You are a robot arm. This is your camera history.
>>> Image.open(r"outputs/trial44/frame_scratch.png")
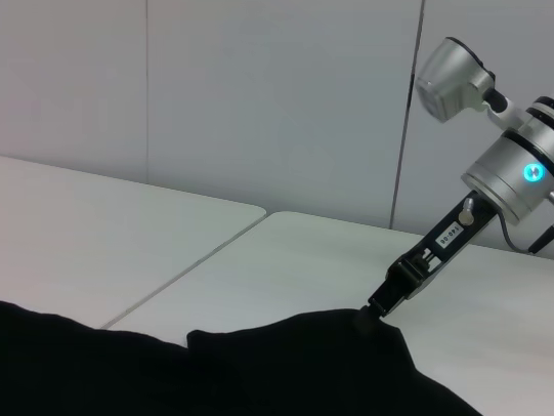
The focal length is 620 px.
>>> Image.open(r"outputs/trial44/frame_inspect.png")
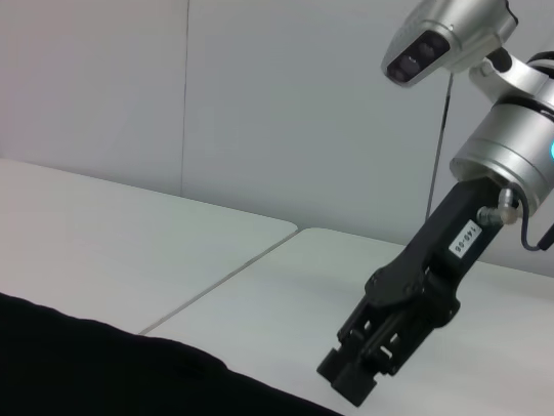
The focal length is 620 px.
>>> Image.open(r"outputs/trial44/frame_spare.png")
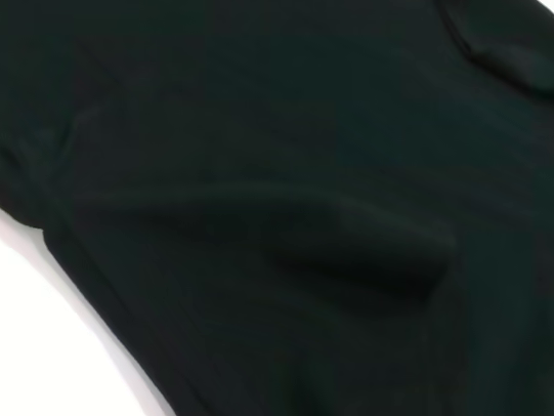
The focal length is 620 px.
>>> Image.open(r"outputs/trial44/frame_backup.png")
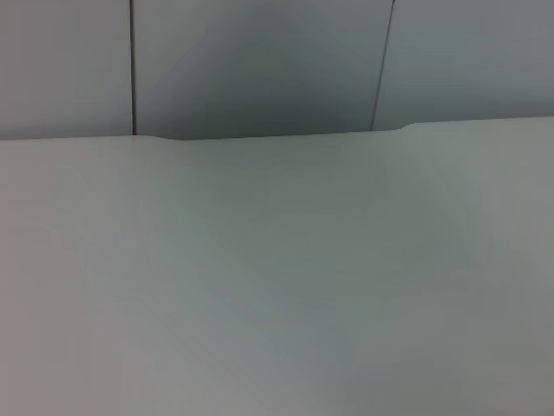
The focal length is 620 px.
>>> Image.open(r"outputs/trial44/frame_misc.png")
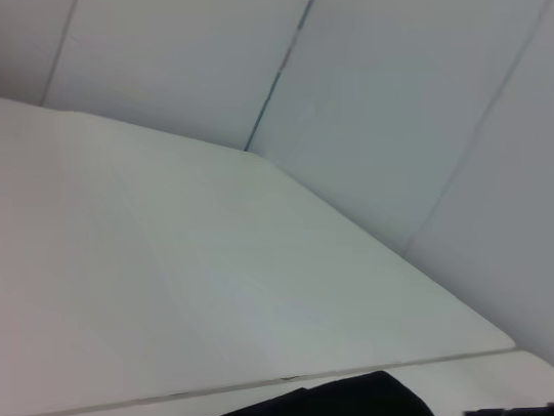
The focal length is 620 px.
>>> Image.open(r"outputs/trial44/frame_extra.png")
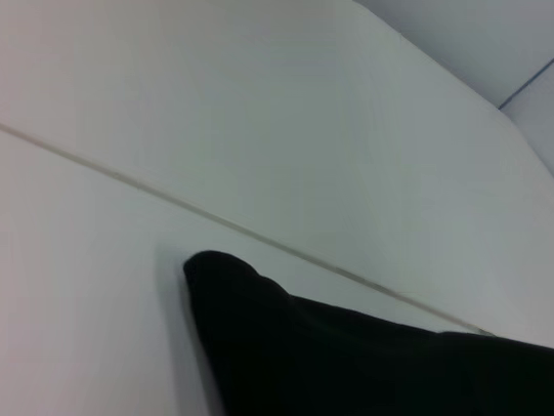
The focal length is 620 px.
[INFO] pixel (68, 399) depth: 189 mm.
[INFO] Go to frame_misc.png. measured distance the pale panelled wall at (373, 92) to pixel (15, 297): 737 mm.
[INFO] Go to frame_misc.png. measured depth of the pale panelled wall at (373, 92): 1030 mm.
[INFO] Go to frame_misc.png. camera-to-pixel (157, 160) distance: 846 mm.
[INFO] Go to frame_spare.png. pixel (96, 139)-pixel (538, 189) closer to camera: Pixel (96, 139).
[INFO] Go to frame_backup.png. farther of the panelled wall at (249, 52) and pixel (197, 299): The panelled wall at (249, 52).
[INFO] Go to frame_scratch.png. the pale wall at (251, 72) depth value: 861 mm.
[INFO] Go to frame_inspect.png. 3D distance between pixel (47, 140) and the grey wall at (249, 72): 380 mm.
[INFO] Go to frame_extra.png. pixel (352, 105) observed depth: 562 mm.
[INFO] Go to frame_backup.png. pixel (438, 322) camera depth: 496 mm.
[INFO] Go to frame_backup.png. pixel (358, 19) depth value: 842 mm.
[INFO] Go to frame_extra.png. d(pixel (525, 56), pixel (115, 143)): 894 mm.
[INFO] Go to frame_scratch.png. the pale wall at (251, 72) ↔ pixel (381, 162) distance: 216 mm.
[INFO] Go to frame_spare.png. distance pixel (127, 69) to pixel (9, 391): 199 mm.
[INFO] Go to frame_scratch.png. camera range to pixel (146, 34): 891 mm.
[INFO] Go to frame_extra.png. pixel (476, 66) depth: 1016 mm.
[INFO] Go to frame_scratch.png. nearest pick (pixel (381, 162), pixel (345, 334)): Pixel (345, 334).
